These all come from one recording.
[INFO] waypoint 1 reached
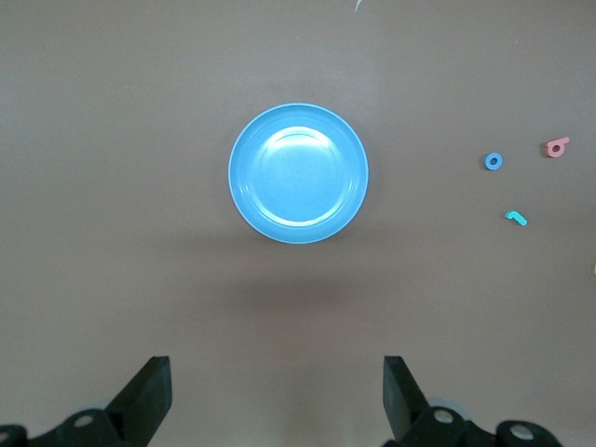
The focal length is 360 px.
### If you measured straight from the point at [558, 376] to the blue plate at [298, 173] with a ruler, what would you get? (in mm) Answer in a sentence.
The vector from the point at [558, 376] to the blue plate at [298, 173] has a length of 558 millimetres.

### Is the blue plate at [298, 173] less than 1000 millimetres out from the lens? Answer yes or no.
yes

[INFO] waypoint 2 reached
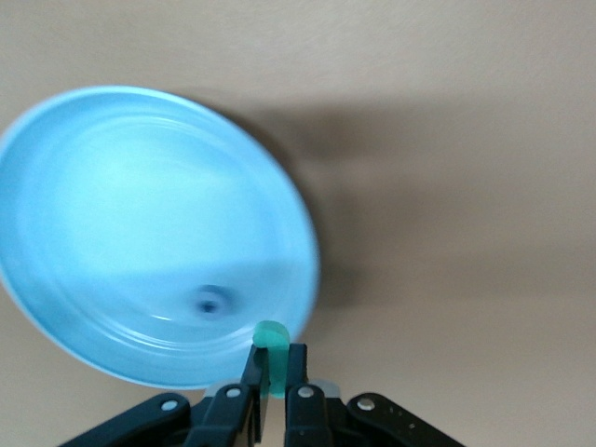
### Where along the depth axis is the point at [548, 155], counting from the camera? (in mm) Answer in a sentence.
From the lens, the point at [548, 155] is about 199 millimetres away.

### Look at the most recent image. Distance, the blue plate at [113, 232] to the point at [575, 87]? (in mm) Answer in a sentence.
As the crow flies, the blue plate at [113, 232] to the point at [575, 87] is 277 millimetres.

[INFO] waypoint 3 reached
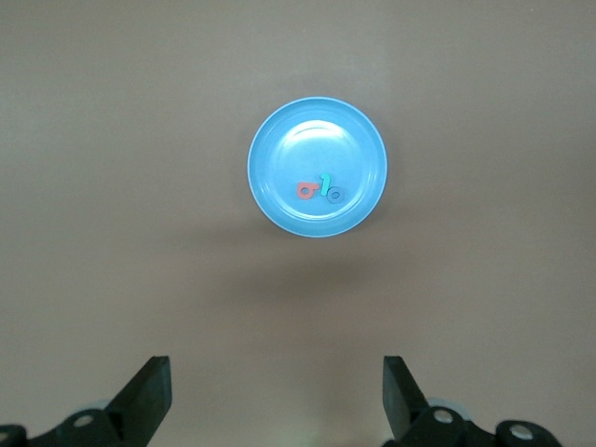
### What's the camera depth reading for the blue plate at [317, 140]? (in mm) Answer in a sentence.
The estimated depth of the blue plate at [317, 140] from the camera is 520 millimetres.

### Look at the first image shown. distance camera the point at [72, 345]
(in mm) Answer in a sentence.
The depth of the point at [72, 345] is 577 millimetres.

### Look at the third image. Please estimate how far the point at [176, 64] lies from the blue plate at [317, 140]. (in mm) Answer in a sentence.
From the point at [176, 64] to the blue plate at [317, 140] it is 224 millimetres.

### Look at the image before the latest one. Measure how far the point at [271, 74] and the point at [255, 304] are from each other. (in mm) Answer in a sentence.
The distance separating the point at [271, 74] and the point at [255, 304] is roughly 141 millimetres.

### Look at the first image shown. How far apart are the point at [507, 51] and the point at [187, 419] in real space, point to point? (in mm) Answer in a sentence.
Between the point at [507, 51] and the point at [187, 419], the distance is 760 millimetres.

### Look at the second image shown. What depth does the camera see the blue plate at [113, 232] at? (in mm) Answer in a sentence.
The camera is separated from the blue plate at [113, 232] by 229 millimetres.

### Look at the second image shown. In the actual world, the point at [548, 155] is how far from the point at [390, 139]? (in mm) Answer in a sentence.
Taking depth into account, the point at [548, 155] and the point at [390, 139] are 88 millimetres apart.

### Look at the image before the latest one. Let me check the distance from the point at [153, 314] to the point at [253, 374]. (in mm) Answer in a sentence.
From the point at [153, 314] to the point at [253, 374] it is 145 millimetres.

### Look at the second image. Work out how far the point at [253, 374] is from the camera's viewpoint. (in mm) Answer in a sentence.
The point at [253, 374] has a depth from the camera of 132 millimetres.

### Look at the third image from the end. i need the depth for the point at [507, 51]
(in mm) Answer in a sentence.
From where the picture was taken, the point at [507, 51] is about 508 millimetres away.

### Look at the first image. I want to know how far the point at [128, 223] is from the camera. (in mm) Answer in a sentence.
The point at [128, 223] has a depth from the camera of 542 millimetres.

